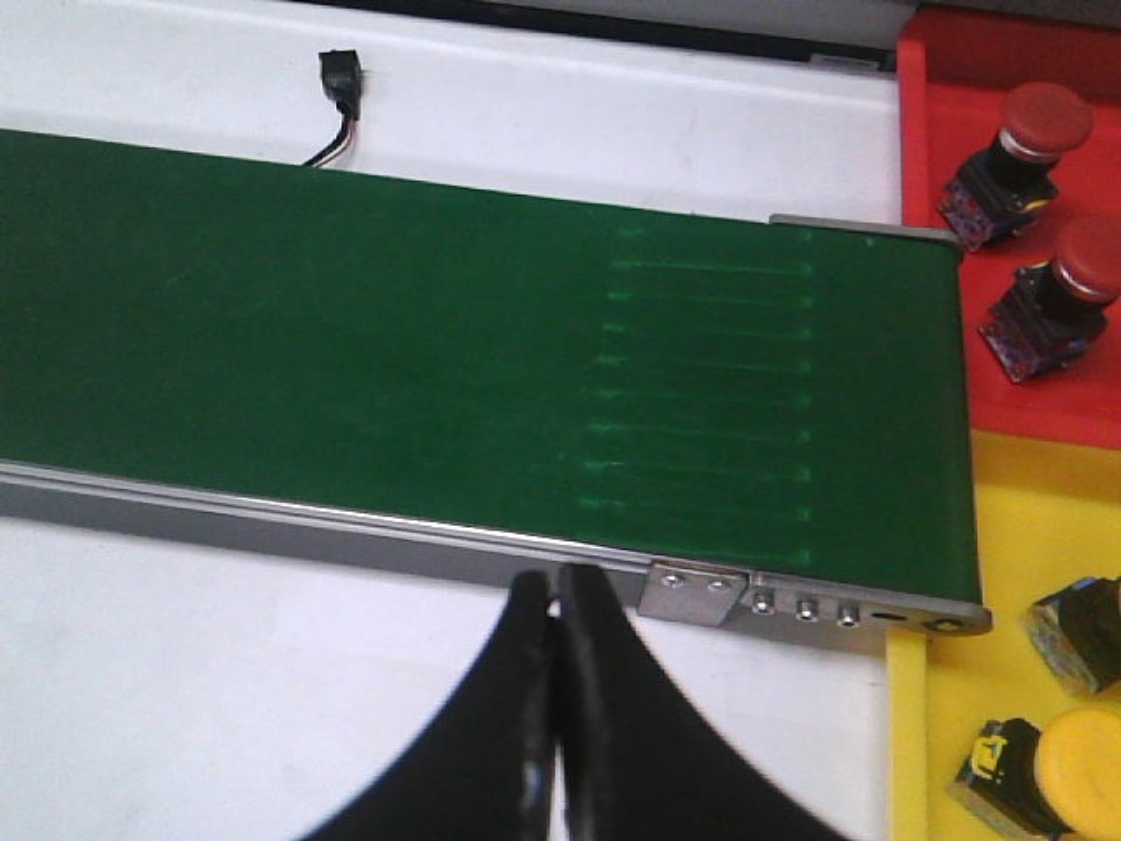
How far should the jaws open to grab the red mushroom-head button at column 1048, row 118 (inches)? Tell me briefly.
Roughly 1.4 inches.
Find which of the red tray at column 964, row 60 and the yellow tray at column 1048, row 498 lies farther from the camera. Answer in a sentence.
The red tray is the farther one.
